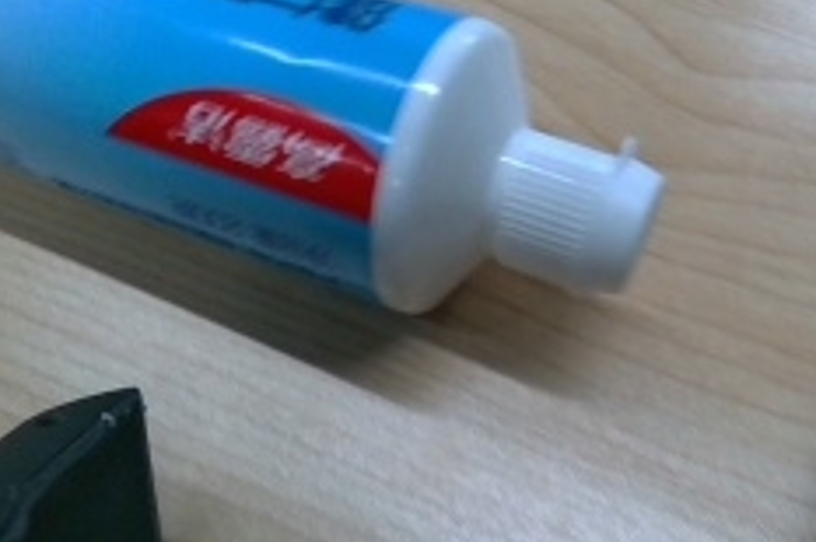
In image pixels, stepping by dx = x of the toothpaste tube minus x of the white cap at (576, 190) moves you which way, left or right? left
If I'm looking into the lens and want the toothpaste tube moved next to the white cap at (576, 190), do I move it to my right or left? left
